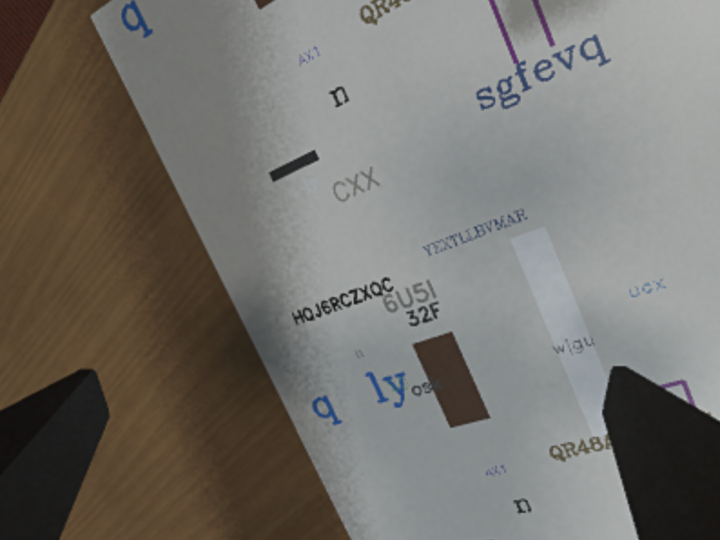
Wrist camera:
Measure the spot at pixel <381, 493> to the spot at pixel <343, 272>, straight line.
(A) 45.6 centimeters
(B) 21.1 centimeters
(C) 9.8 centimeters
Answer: (C)
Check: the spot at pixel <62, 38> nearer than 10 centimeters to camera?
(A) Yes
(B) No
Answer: (B)
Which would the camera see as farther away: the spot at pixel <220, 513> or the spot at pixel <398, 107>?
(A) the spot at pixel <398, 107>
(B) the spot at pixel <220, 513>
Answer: (B)
